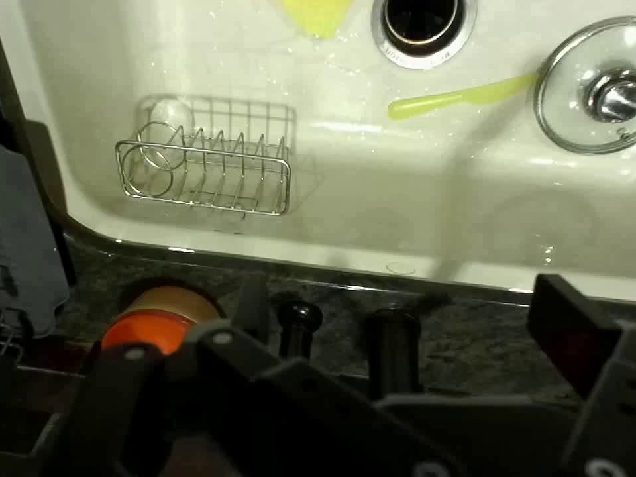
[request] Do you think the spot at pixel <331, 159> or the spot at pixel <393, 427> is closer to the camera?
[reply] the spot at pixel <393, 427>
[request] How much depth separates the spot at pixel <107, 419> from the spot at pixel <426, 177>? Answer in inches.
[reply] around 20.9 in
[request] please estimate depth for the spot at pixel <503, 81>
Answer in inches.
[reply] around 22.2 in
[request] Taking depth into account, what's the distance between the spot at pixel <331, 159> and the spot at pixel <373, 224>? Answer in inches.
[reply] around 5.0 in
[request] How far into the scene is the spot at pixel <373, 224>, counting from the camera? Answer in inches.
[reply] around 21.4 in
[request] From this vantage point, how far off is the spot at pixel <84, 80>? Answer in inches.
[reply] around 19.0 in
